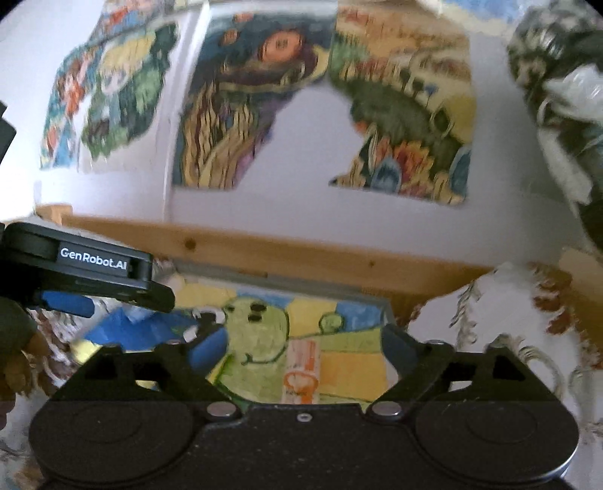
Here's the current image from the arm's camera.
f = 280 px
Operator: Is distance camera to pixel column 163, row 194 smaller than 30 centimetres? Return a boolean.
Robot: false
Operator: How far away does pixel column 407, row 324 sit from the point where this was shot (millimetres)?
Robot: 349 millimetres
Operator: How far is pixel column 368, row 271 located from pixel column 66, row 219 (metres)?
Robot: 0.640 metres
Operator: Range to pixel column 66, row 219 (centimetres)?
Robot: 46.1 centimetres
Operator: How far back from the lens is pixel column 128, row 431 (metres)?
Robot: 0.042 metres
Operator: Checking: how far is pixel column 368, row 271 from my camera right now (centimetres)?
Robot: 40.1 centimetres
